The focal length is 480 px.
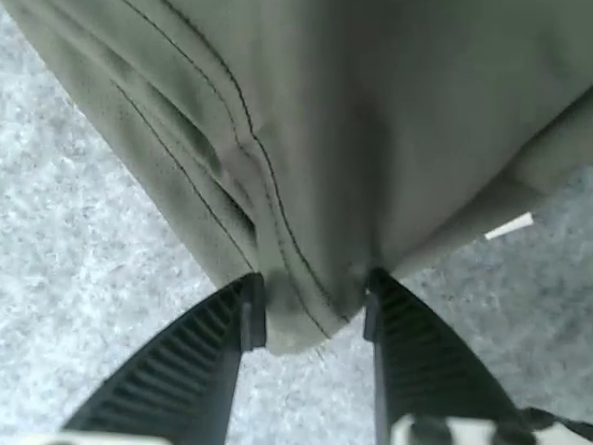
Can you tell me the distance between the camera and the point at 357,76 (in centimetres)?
12.4

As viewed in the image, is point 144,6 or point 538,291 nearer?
point 144,6

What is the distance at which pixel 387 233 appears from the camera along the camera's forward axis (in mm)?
133

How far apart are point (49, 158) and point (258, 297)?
76mm

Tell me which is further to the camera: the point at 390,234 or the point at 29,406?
the point at 29,406

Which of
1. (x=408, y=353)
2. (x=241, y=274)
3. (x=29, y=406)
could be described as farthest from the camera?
(x=29, y=406)

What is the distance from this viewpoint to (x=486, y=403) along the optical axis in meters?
0.085

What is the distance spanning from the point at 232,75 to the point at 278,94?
0.014 metres

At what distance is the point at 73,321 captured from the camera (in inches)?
6.34

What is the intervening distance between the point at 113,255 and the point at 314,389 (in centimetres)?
7.8

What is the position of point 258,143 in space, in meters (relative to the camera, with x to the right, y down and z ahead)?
(-0.010, -0.022, 0.131)

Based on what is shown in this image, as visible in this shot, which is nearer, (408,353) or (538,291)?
(408,353)

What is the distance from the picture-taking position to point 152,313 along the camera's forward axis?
0.518ft

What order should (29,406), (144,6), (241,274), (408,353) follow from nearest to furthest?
1. (408,353)
2. (144,6)
3. (241,274)
4. (29,406)

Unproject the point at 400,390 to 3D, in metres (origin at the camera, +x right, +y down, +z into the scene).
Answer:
(0.019, 0.030, 0.088)

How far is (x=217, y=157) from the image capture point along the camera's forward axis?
13.3cm

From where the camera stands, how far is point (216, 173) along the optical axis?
134mm

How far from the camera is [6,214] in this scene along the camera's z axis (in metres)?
0.149

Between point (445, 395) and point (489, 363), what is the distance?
3.01 inches

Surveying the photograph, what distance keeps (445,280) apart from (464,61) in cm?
6.4

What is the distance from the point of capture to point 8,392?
17.3 centimetres

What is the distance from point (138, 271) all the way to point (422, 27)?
109 mm

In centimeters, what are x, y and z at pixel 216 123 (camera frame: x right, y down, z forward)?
(-2.2, -2.7, 13.0)
